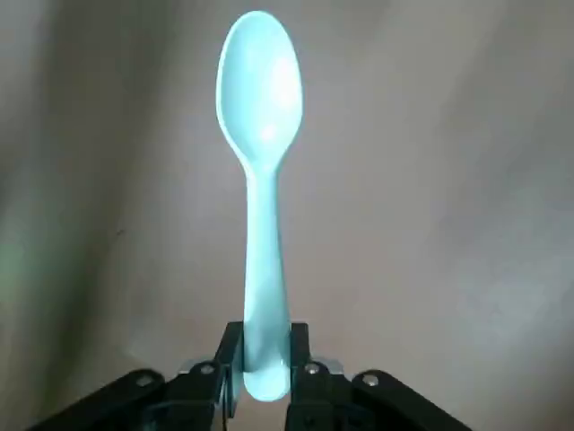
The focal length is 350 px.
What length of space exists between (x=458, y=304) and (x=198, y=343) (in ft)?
1.066

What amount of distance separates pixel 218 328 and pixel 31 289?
0.902ft

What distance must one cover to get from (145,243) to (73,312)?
0.549 ft

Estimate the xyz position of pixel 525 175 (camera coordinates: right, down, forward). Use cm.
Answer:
(22.8, -4.0, 33.2)

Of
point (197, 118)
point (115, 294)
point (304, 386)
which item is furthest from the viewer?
point (115, 294)

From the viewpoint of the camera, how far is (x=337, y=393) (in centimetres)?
10.1

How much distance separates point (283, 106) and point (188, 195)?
0.288m

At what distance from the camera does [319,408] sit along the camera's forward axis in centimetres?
8.2

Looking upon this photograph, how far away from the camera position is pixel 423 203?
356mm

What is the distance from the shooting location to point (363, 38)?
32.1 cm

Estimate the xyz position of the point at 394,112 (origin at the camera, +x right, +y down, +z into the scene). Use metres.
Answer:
(0.103, -0.101, 0.335)

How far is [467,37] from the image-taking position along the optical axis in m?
0.306

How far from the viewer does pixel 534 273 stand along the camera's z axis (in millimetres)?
358

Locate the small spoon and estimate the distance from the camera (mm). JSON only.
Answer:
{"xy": [261, 135], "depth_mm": 135}

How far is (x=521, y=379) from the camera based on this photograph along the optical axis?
397 mm

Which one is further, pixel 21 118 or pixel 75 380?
pixel 75 380

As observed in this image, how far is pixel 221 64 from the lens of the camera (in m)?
0.133

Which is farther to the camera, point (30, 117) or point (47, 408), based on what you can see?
point (47, 408)
